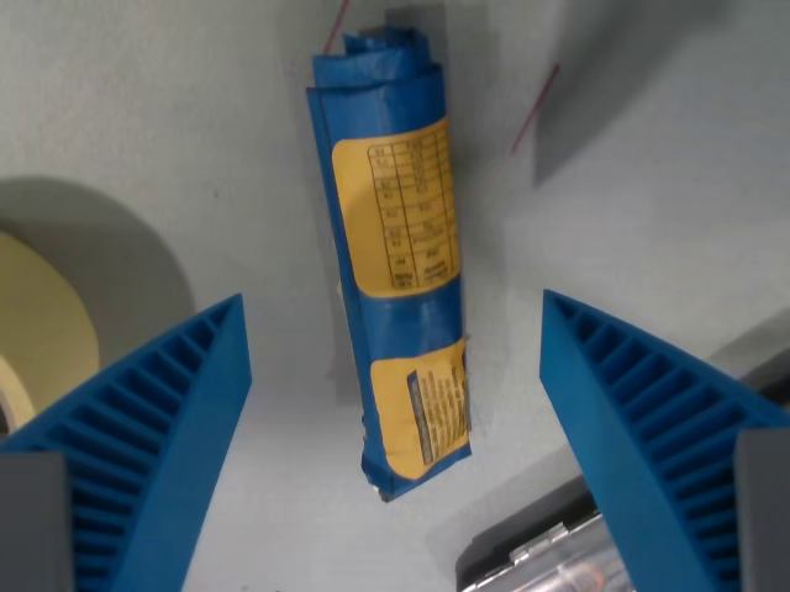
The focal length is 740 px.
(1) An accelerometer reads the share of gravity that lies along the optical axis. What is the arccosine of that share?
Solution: About 25 deg.
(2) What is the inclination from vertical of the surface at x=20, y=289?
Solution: About 1 deg.
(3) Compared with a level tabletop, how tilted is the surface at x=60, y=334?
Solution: About 88 deg.
